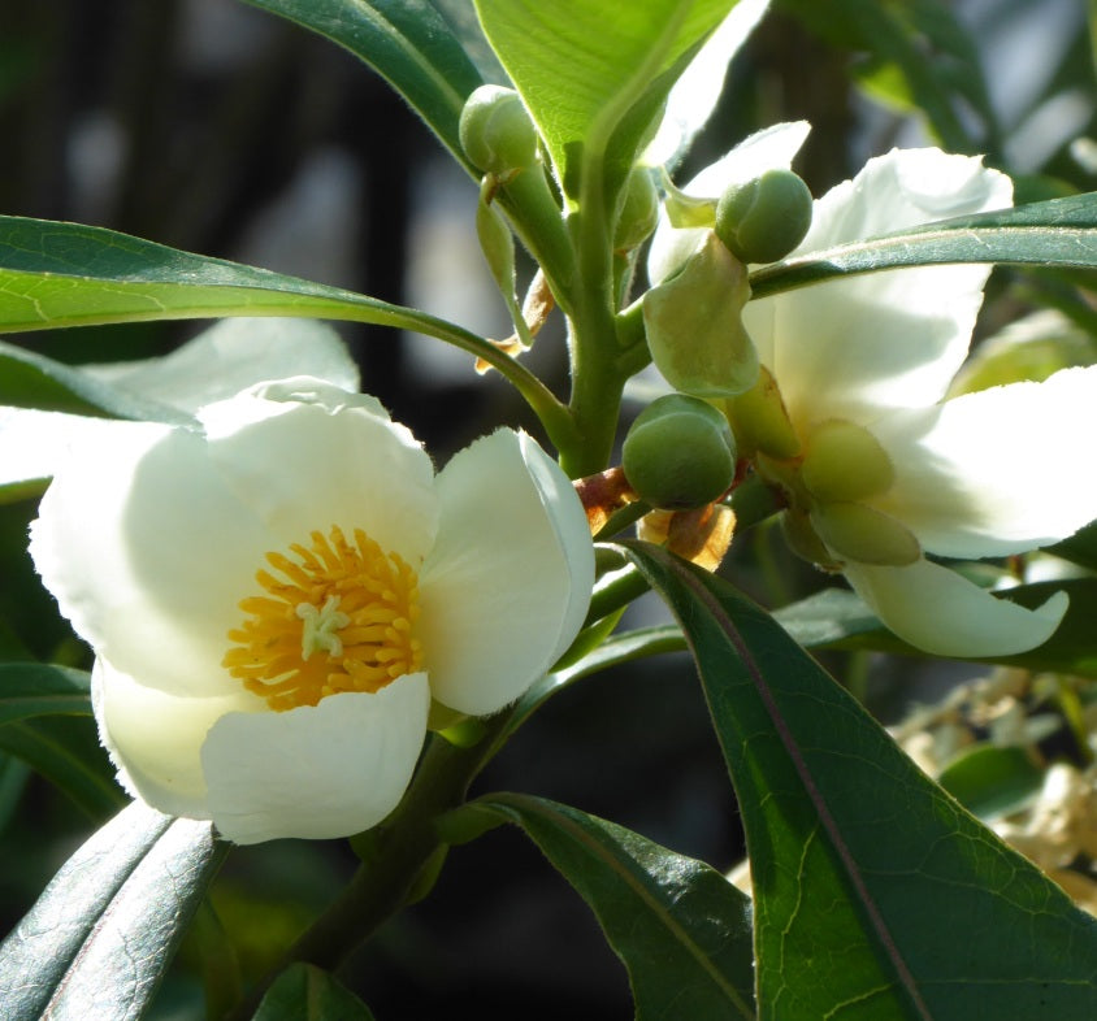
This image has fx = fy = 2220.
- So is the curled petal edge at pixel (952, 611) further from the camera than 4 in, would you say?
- Yes.
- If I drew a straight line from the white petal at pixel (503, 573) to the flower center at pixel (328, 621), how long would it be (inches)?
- 1.1 in.
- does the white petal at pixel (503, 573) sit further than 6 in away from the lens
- Yes.
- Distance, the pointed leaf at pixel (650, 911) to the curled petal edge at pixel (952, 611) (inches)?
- 2.2 in.
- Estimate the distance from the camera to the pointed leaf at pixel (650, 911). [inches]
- 11.3 in.
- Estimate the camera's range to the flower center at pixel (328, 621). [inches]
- 11.4 in.
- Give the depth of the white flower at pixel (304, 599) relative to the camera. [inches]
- 11.5 in.
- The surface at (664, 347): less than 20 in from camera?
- Yes.
